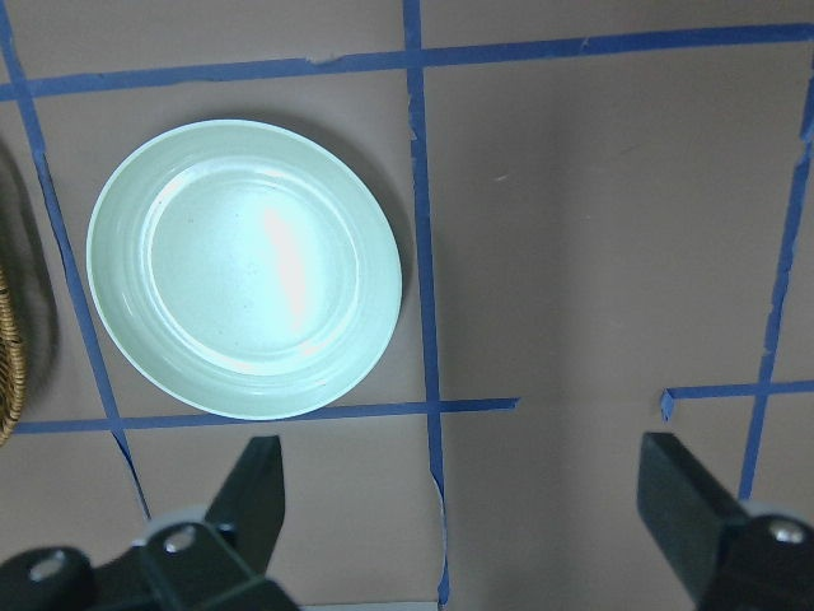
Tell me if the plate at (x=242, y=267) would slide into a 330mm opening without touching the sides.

yep

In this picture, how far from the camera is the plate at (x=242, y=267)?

approximately 391mm

